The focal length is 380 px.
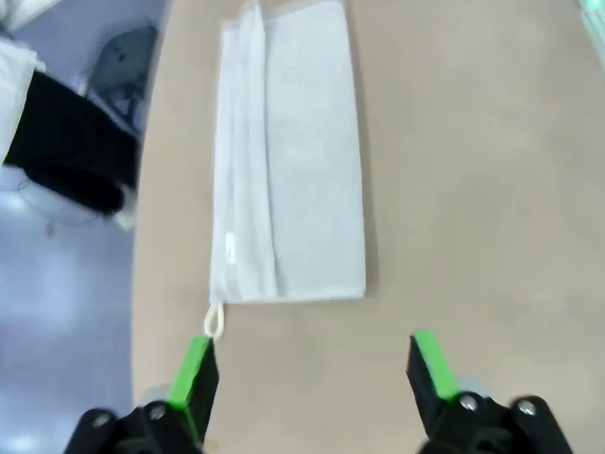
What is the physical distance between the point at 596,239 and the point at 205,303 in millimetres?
421

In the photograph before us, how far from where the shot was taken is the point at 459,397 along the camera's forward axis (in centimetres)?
9.5

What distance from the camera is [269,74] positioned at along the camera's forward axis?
441mm

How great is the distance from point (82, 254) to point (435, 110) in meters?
1.670

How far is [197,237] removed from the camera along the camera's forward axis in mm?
417

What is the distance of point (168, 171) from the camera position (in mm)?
448

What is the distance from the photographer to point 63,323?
1518mm

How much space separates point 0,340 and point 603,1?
279.4 cm

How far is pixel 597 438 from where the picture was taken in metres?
0.261

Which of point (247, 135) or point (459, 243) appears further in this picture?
point (247, 135)

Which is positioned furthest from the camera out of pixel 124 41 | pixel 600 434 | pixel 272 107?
pixel 124 41

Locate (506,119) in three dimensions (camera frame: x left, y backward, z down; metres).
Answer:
(-0.218, -0.362, -0.118)

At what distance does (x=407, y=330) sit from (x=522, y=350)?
4.59 inches

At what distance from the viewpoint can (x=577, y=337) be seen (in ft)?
0.973

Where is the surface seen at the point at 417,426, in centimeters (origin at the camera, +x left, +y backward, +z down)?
(-10.8, -31.7, 18.8)

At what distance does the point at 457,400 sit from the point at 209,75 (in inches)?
18.70

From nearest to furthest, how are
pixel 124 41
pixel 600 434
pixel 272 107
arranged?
pixel 600 434 < pixel 272 107 < pixel 124 41

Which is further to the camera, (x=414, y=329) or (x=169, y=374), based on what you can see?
(x=169, y=374)

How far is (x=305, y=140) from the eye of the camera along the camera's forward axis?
40.9cm

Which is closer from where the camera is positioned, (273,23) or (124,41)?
(273,23)

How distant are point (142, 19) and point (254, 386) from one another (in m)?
2.160

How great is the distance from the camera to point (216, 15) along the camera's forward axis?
0.489 m

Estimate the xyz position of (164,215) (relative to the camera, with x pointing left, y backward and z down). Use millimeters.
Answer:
(164, -435, -14)
